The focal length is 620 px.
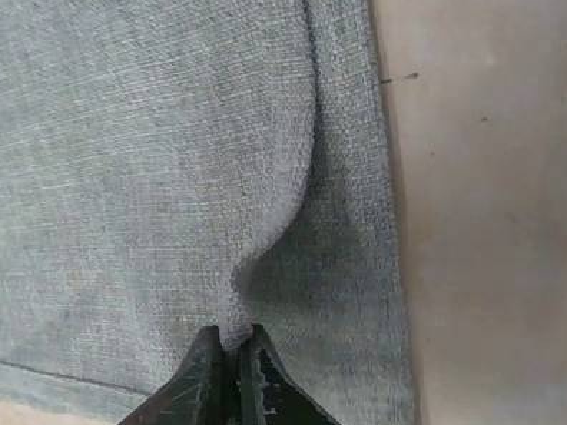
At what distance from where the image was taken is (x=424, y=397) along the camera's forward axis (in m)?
0.14

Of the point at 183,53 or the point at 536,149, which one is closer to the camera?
the point at 536,149

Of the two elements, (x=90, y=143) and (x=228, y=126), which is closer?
(x=228, y=126)

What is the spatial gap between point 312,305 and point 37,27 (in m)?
0.10

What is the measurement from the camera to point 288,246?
0.15m

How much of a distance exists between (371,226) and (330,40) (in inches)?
1.54

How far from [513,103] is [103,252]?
0.380ft

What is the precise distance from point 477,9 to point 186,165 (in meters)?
0.07

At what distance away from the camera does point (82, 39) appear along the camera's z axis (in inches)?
6.07

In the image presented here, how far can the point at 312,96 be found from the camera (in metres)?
0.13

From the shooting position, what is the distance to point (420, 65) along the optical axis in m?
0.12

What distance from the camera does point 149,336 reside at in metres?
0.18

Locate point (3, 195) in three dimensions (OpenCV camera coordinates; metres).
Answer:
(-0.087, -0.005, 0.189)

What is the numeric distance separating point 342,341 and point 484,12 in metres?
0.08

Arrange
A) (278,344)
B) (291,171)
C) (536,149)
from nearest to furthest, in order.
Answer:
1. (536,149)
2. (291,171)
3. (278,344)

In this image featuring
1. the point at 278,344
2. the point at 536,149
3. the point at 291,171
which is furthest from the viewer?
the point at 278,344

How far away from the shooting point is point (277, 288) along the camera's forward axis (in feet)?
0.50

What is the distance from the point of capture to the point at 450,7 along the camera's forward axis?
4.48 inches

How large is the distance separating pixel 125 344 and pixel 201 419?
106 millimetres

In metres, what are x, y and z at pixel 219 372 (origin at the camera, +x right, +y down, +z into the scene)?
(-0.011, 0.028, 0.107)

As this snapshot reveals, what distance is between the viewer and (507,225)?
0.12 metres

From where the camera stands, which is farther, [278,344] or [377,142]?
[278,344]

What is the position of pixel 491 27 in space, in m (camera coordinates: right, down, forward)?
(0.036, -0.032, 0.112)
